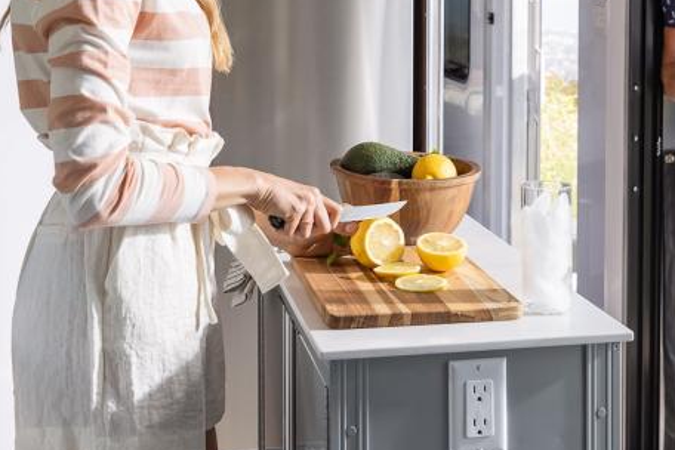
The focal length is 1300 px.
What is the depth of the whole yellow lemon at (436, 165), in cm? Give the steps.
Edge pixels: (411, 169), (456, 168)
True size ~ 7.0 cm
Size in the image = sqrt((456 - 411)**2 + (169 - 168)**2) = 45 px
Depth = focal length * true size / size in the image = 1300 * 7.0 / 45 = 202.2 cm
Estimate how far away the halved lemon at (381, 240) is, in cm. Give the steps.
Edge pixels: (349, 244), (405, 244)
True size ~ 8.2 cm
Size in the image = 405 - 349 = 56 px
Depth = focal length * true size / size in the image = 1300 * 8.2 / 56 = 190.4 cm
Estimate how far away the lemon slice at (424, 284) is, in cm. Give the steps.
Edge pixels: (394, 283), (448, 283)
True size ~ 7.3 cm
Size in the image = 448 - 394 = 54 px
Depth = focal length * true size / size in the image = 1300 * 7.3 / 54 = 175.7 cm
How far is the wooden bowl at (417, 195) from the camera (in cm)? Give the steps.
Edge pixels: (335, 181), (479, 179)
True size ~ 22.0 cm
Size in the image = sqrt((479 - 335)**2 + (181 - 179)**2) = 144 px
Depth = focal length * true size / size in the image = 1300 * 22.0 / 144 = 198.6 cm
